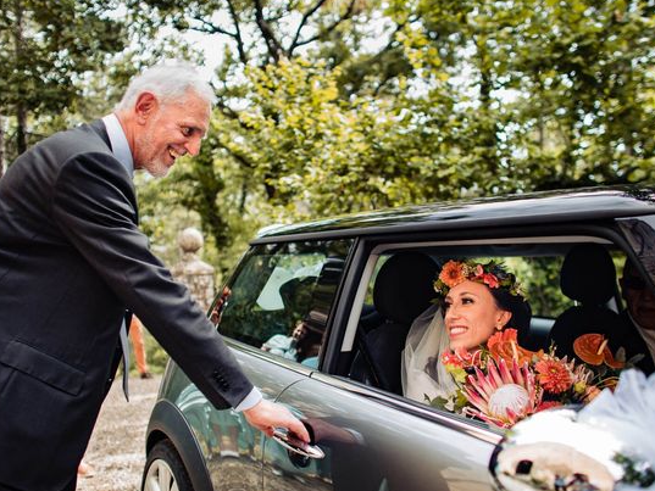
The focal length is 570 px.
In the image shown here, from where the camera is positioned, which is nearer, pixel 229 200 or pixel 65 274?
pixel 65 274

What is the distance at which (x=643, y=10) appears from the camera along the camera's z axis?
4.46 metres

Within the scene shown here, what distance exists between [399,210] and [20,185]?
3.93 ft

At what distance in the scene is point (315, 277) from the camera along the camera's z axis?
232cm

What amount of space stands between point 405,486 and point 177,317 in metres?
0.76

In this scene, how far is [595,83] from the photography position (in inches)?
180

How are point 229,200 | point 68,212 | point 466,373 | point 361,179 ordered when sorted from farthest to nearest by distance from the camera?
point 229,200 → point 361,179 → point 466,373 → point 68,212

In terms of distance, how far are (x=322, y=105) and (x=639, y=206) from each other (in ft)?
18.3

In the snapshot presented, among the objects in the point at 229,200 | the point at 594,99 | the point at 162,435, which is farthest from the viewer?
the point at 229,200

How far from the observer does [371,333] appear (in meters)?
2.38

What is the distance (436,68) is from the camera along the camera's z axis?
5682 millimetres

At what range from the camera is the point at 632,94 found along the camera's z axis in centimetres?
432

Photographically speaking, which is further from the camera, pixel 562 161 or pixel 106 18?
pixel 106 18

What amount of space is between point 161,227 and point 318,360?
21449 mm

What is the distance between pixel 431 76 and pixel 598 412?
196 inches

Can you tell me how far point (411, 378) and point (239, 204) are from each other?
2106 cm

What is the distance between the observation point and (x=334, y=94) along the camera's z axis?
263 inches

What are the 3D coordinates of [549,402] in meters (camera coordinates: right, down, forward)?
(0.69, 0.49, 1.75)

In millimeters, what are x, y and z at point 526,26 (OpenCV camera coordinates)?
(1738, -1917, 4966)

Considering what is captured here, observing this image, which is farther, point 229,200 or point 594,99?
point 229,200

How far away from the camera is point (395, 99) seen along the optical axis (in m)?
6.14

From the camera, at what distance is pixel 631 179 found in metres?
3.91

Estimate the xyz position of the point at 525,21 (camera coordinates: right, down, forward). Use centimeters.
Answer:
(172, -195, 494)
